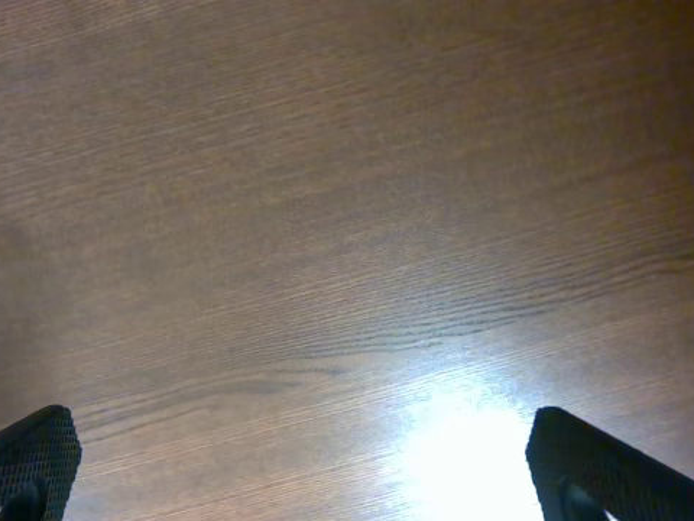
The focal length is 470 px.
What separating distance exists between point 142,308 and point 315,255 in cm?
13.2

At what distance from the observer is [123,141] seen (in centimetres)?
31.3

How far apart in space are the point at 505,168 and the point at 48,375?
0.369m

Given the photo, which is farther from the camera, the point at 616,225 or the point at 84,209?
the point at 616,225

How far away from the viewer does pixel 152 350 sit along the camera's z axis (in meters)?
0.332

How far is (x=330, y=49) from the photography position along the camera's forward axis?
32.8 centimetres

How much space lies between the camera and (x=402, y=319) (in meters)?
0.359

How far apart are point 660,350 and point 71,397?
1.495 ft

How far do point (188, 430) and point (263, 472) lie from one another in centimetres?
6.7

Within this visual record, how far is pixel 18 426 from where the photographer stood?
75 millimetres

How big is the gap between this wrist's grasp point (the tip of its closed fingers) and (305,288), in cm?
25.1

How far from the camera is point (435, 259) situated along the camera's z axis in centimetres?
35.7

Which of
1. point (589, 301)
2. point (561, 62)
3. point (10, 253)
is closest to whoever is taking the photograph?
point (10, 253)

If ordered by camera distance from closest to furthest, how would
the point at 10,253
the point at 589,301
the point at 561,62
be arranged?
1. the point at 10,253
2. the point at 561,62
3. the point at 589,301

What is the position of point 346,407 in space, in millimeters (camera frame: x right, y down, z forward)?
(-1, 112, 360)

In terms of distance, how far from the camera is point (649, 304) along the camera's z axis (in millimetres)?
388

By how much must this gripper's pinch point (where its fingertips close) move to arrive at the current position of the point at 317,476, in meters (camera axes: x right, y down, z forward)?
(-0.014, 0.133, 0.269)

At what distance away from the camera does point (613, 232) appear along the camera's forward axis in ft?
1.236

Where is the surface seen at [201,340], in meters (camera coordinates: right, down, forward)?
(-0.107, 0.059, 0.337)

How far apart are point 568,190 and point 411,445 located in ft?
0.747

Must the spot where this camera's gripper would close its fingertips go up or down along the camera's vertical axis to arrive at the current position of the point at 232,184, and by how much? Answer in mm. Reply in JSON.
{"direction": "up", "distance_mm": 89}

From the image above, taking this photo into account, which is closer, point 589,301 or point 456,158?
point 456,158

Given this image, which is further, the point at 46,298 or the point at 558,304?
the point at 558,304

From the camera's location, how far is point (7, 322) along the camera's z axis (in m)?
0.314

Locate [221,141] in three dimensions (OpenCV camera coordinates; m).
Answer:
(-0.088, -0.084, 0.323)

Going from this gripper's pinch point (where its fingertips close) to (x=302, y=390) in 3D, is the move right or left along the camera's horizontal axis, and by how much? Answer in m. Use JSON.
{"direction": "left", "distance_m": 0.024}

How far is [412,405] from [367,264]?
0.381 feet
